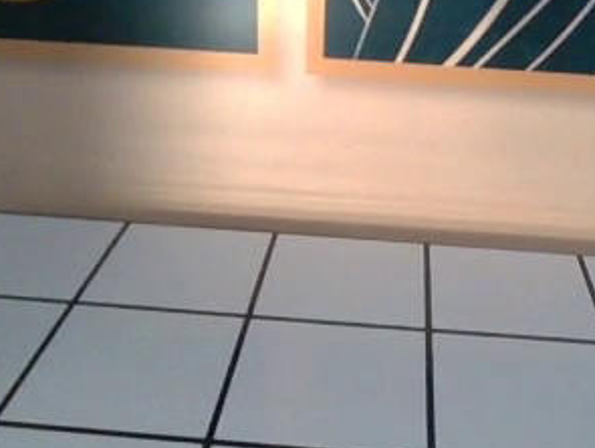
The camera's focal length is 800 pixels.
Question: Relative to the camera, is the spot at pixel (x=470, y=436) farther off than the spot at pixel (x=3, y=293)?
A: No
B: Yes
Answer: A

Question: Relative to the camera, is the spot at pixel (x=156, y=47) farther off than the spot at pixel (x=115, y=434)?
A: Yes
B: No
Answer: A

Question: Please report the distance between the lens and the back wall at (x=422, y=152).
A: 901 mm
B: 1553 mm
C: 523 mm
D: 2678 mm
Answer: C

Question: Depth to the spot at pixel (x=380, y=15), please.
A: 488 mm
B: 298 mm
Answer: A

